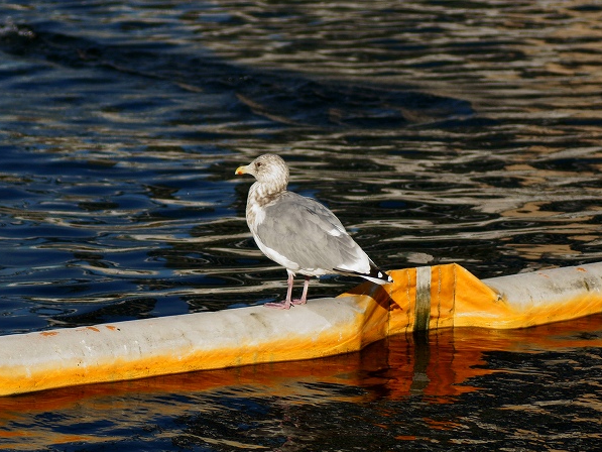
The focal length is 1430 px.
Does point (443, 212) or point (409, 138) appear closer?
point (443, 212)

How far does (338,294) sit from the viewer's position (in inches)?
455

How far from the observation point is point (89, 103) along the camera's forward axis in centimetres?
1729

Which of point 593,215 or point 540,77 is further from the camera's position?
point 540,77

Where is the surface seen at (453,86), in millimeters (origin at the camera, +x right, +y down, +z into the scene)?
(1905, -1749, 17917)

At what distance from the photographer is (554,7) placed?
2247 cm

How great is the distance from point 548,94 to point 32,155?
6426mm

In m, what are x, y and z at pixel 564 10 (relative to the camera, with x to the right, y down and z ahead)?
(4.08, -3.34, 22.24)

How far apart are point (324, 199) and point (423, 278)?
11.3ft

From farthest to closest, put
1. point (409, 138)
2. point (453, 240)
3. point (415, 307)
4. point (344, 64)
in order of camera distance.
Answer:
1. point (344, 64)
2. point (409, 138)
3. point (453, 240)
4. point (415, 307)

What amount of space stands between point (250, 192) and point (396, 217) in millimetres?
3332

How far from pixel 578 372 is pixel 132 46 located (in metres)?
11.4

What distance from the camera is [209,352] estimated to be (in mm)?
9522

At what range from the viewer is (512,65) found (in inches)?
751

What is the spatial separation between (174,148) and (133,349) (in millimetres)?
6428

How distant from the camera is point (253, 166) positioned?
9.98 m

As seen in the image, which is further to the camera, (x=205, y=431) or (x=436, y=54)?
(x=436, y=54)

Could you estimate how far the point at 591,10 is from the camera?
73.0 ft

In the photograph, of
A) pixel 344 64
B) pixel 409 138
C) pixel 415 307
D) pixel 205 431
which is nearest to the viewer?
pixel 205 431

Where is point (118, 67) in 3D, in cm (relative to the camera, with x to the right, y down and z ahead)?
(-241, -210, 1880)

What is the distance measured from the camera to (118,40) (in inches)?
787

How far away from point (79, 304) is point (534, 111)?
7.65 meters

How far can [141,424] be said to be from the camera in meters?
8.77
